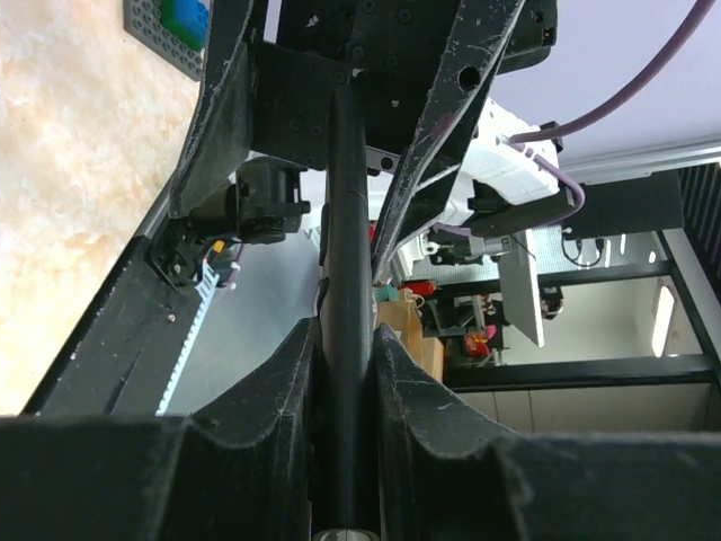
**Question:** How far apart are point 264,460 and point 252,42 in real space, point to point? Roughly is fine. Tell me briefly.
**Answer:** Straight-line distance, point 264,460 to point 252,42: 17 cm.

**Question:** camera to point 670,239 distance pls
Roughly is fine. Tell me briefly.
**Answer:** The depth at point 670,239 is 447 cm.

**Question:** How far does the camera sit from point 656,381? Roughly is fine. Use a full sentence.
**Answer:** From where the picture was taken, point 656,381 is about 415 cm away.

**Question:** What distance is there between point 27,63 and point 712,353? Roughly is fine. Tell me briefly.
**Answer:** The straight-line distance between point 27,63 and point 712,353 is 494 cm.

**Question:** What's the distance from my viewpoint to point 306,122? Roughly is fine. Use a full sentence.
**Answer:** Seen from the camera, point 306,122 lies at a depth of 22 cm.

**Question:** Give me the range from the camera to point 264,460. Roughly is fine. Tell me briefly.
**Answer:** Along the camera's viewing axis, point 264,460 is 6 cm out.

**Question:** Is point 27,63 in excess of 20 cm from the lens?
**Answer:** yes

